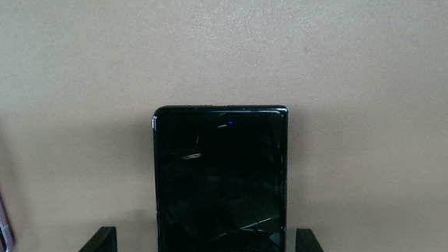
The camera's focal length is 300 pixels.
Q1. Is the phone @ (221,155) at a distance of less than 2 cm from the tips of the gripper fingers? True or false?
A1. False

